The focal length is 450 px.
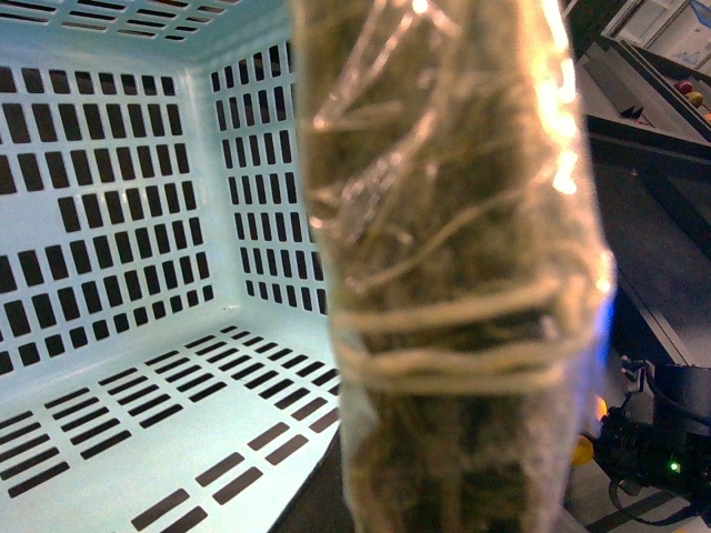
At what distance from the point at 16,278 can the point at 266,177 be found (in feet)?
0.526

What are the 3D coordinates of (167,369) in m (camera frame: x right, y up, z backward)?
(-0.123, -0.063, -0.288)

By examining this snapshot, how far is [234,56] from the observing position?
11.16 inches

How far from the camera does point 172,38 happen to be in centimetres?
26.7

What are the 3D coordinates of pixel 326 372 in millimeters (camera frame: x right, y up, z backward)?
(-18, -62, -274)

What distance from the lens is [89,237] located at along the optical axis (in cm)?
28.3

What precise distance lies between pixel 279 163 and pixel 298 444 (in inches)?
6.96

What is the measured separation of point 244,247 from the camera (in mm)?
337

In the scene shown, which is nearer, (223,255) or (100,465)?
(100,465)

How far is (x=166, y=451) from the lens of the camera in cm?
24.3

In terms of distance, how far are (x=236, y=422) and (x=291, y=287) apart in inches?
4.67

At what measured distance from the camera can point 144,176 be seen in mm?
299

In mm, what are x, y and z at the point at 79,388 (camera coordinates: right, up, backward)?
(-176, -74, -281)

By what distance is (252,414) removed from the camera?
24.0 cm

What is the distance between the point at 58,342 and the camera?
276 millimetres

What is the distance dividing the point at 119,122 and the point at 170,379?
0.546 feet

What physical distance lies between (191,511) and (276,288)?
0.556 ft

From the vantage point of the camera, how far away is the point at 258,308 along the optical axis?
34.5cm

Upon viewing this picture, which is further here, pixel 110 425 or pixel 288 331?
pixel 288 331

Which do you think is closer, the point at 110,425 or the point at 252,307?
the point at 110,425

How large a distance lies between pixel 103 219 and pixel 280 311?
0.444 feet
